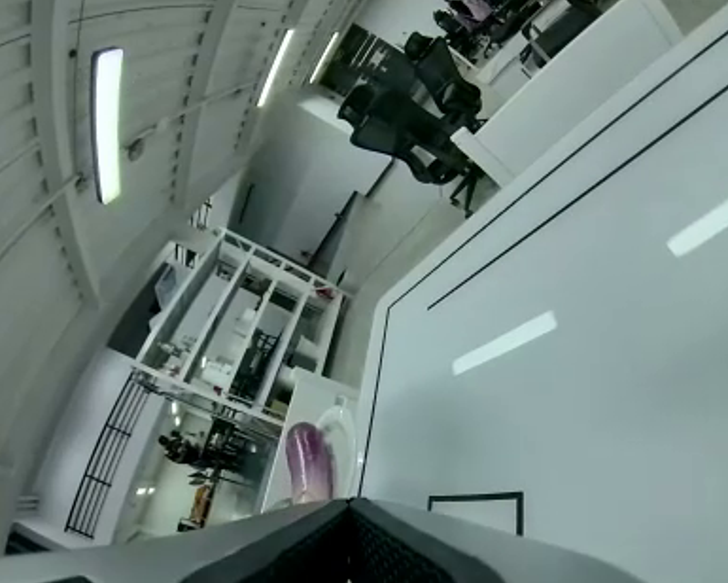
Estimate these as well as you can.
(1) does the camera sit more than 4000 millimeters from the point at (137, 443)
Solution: yep
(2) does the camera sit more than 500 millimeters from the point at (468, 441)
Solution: nope
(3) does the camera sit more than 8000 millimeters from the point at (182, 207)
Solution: nope
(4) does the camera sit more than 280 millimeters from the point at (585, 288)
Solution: nope
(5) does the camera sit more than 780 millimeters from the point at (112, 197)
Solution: yep
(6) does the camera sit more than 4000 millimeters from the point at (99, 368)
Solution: yep
